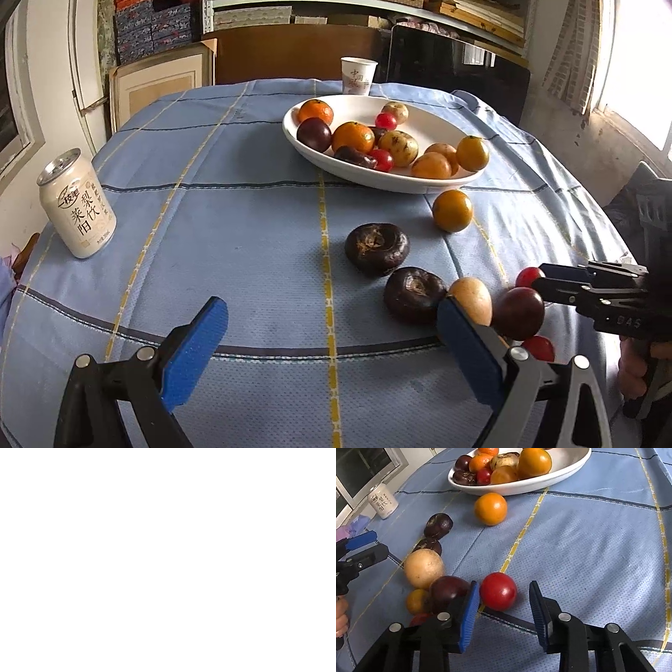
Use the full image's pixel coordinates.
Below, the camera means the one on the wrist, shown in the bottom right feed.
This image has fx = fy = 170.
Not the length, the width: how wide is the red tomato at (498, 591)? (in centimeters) Around 2.9 cm, I'd say.
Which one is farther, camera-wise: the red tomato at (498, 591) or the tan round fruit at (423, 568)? The farther one is the tan round fruit.
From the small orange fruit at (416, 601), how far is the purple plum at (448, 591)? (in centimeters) 4.8 cm
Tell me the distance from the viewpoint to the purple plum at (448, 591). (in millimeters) About 119 mm.
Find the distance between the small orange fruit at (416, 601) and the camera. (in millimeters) Depth: 136 mm.
